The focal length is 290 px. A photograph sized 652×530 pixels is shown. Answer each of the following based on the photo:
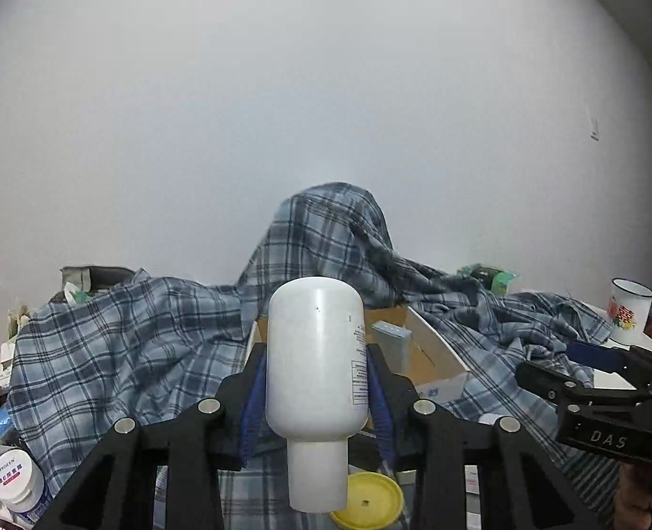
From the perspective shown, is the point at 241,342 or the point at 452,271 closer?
the point at 241,342

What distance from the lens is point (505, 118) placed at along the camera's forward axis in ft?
2.011

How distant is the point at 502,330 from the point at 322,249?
1.058 feet

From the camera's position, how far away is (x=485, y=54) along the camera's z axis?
1.814 feet

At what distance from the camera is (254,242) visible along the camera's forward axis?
57.5 centimetres

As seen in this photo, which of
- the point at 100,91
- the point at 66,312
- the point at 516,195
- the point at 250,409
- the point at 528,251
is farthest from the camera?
the point at 528,251

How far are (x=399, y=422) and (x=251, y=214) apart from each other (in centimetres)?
53.6

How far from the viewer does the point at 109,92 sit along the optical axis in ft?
1.369

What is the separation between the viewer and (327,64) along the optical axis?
1.663ft

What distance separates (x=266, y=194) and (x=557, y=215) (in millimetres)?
901

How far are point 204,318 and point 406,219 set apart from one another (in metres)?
0.460

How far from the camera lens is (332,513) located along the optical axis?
15.9cm

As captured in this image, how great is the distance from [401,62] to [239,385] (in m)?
0.699

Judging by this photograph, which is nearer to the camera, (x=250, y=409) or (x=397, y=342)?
(x=250, y=409)

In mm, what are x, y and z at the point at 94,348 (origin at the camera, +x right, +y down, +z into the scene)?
(-301, 107, 282)

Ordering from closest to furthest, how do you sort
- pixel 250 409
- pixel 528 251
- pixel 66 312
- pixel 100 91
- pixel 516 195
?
1. pixel 250 409
2. pixel 66 312
3. pixel 100 91
4. pixel 516 195
5. pixel 528 251

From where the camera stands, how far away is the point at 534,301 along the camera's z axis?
1.550 feet

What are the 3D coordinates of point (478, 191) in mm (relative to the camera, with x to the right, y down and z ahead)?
(385, -187, 650)

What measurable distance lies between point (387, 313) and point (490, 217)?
45.4cm

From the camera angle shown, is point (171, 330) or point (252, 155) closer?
point (171, 330)

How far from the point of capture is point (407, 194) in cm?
61.5

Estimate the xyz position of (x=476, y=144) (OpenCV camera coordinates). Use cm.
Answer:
(37.8, -30.3, 61.7)

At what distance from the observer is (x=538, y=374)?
0.137 m
